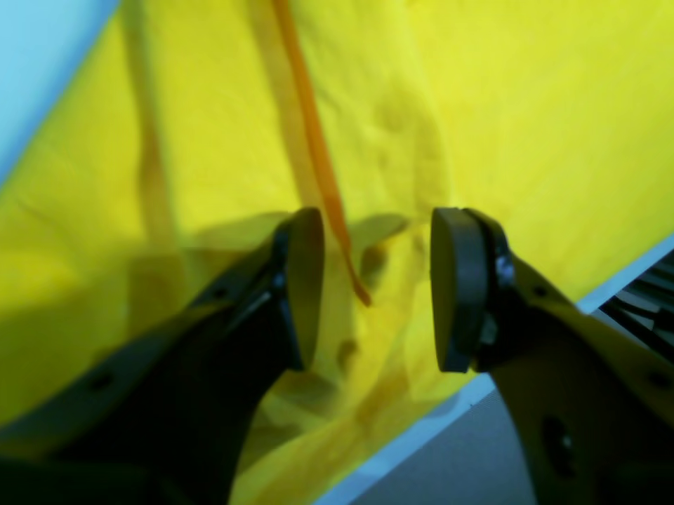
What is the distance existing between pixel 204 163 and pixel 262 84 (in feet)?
0.094

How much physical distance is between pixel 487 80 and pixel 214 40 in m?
0.088

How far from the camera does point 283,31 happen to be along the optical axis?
10.9cm

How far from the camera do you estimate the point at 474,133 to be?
134 mm

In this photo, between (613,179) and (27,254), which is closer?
(27,254)

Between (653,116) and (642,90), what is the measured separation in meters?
0.013

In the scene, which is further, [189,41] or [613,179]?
[613,179]

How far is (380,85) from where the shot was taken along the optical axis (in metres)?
0.119

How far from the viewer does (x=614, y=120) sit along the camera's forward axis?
0.141 meters

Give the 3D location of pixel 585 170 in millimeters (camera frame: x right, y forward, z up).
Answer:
(102, 146, 34)

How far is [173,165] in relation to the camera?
4.36 inches

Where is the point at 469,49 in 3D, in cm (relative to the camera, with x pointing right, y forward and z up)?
(4.4, 12.3, 6.8)

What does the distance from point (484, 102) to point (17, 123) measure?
0.450 ft

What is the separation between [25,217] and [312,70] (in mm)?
85

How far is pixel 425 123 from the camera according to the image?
12.3 centimetres

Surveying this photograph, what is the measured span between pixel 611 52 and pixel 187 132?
152mm

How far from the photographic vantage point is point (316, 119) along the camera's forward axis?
0.119m

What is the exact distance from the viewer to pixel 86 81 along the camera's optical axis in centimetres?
10.5

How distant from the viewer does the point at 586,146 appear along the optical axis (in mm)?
143

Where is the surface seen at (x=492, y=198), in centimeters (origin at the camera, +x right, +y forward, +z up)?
(6.1, 14.4, 2.1)
